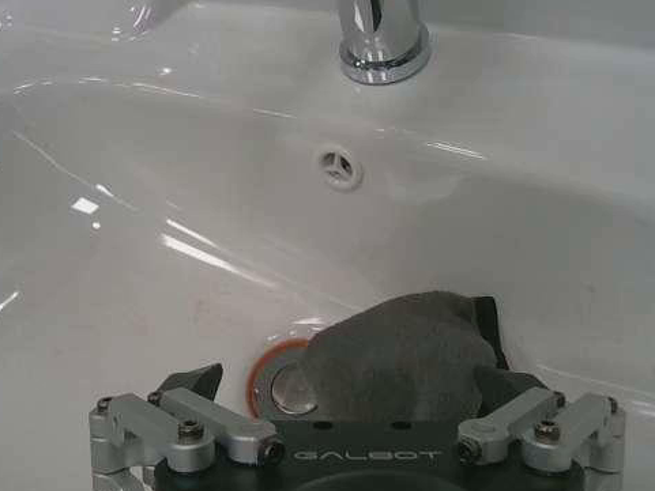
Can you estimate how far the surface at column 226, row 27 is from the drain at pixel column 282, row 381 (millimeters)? 236 millimeters.
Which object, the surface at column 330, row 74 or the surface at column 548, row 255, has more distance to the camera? The surface at column 330, row 74.
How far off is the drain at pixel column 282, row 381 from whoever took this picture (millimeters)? 326 millimeters.
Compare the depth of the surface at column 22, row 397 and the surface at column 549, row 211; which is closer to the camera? The surface at column 549, row 211.
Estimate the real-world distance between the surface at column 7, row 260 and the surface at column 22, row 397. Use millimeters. 103 millimeters.
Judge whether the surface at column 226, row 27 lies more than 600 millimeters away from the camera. No.
